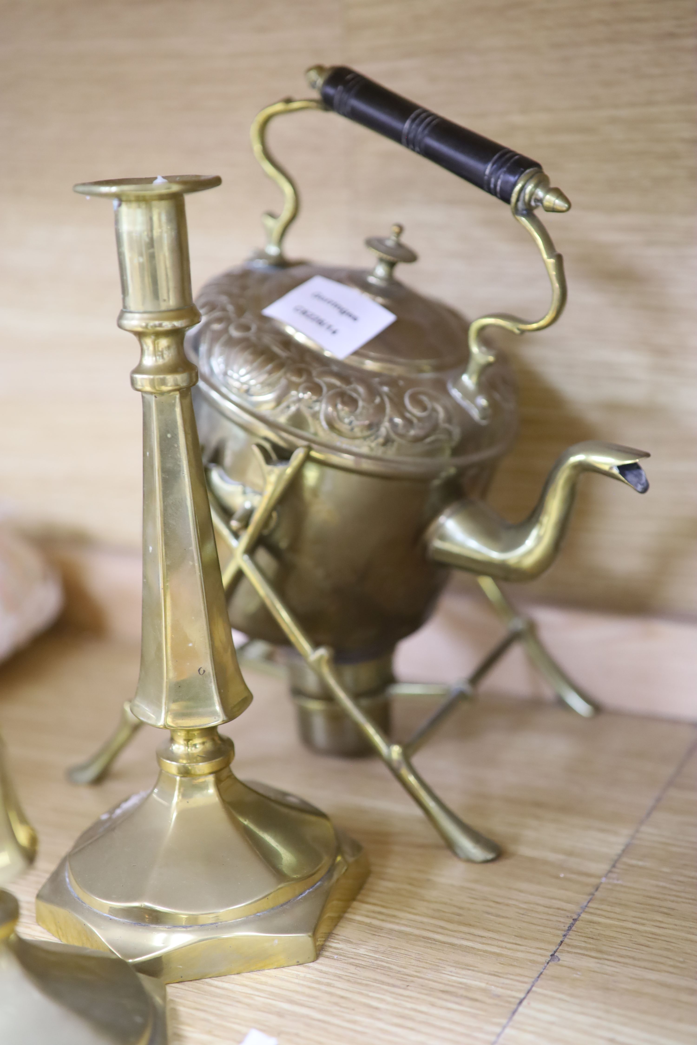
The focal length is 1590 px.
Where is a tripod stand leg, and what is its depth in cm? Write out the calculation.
Pixel: (346, 701)
Opposite edges: (211, 504), (481, 861)
Size in pixels = sqrt((481 - 211)**2 + (861 - 504)**2) = 448 px
Real size ~ 15.9 cm
Depth = focal length * real size / size in pixels = 1590 * 15.9 / 448 = 56.4 cm
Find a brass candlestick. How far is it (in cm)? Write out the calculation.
Pixel: (193, 816)
Opposite edges: (149, 183), (212, 973)
Size in pixels = sqrt((212 - 149)**2 + (973 - 183)**2) = 793 px
Real size ~ 25.1 cm
Depth = focal length * real size / size in pixels = 1590 * 25.1 / 793 = 50.3 cm
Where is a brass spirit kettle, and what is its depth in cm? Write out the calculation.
Pixel: (376, 417)
Opposite edges: (340, 746), (392, 93)
Size in pixels = sqrt((392 - 340)**2 + (746 - 93)**2) = 655 px
Real size ~ 23.1 cm
Depth = focal length * real size / size in pixels = 1590 * 23.1 / 655 = 56.1 cm
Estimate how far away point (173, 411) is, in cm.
48.7
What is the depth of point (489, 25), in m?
0.625
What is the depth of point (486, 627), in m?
0.693
